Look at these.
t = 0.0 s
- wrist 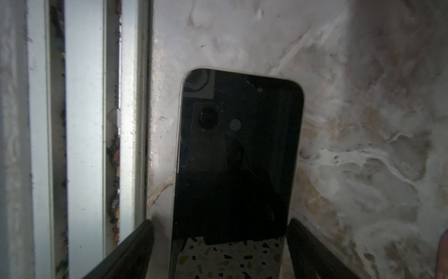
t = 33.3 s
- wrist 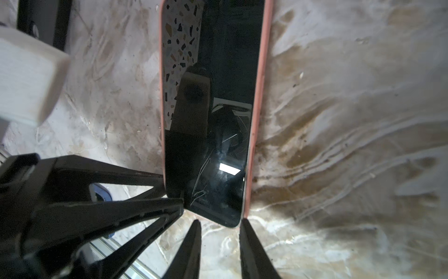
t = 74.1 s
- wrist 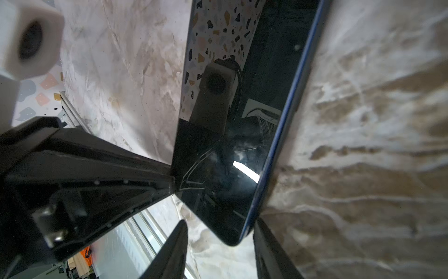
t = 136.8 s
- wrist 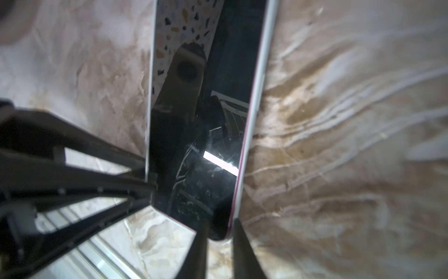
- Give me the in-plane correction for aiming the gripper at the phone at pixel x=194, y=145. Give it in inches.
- Left 0.7 inches; up 1.4 inches.
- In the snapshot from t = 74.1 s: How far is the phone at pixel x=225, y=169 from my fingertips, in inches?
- About 1.3 inches.
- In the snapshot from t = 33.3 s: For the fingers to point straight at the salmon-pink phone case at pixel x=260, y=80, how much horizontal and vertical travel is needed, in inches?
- Right 1.0 inches; up 2.9 inches.
